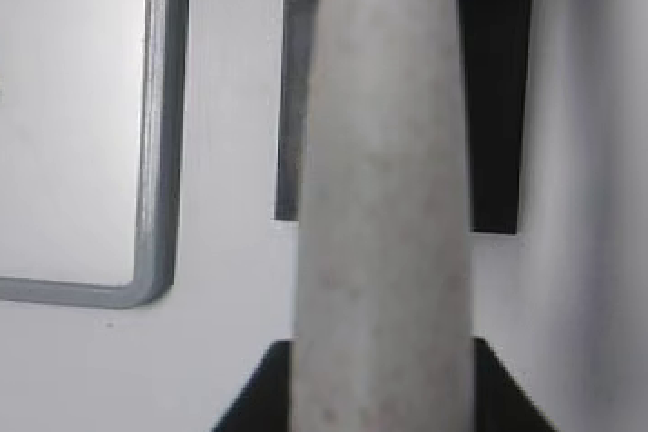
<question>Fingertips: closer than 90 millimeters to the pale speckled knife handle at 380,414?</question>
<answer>yes</answer>
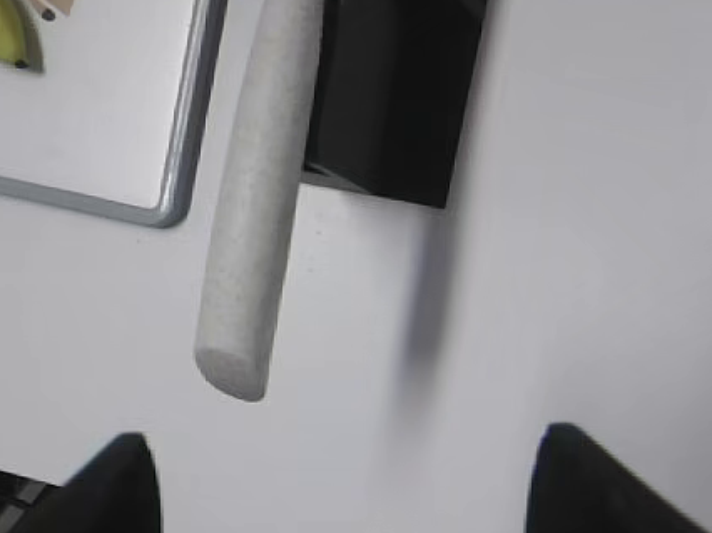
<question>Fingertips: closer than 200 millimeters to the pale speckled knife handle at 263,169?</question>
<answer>yes</answer>
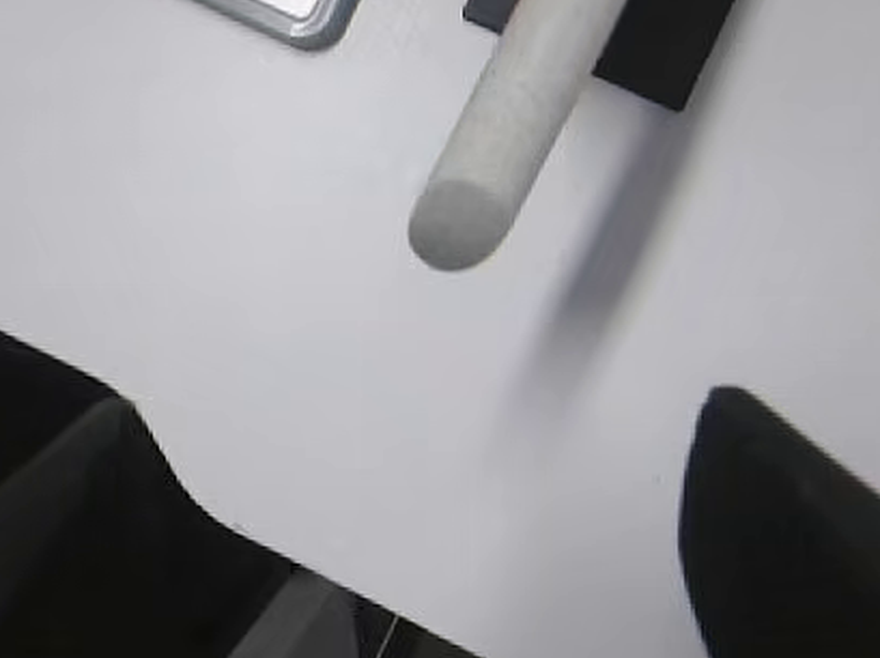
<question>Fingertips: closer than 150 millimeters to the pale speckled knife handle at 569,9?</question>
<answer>yes</answer>
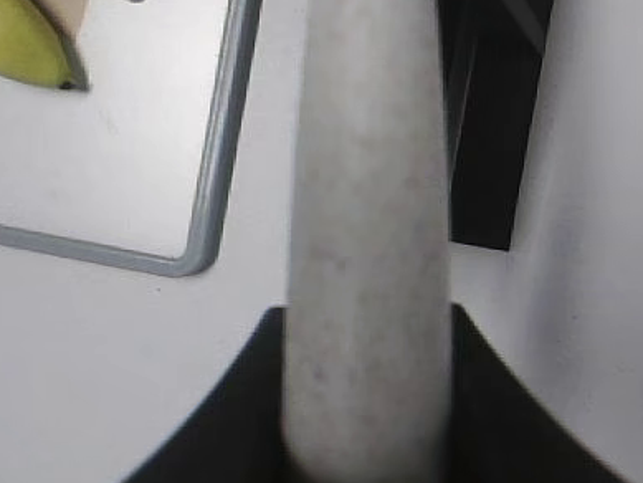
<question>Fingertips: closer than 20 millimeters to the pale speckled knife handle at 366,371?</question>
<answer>no</answer>
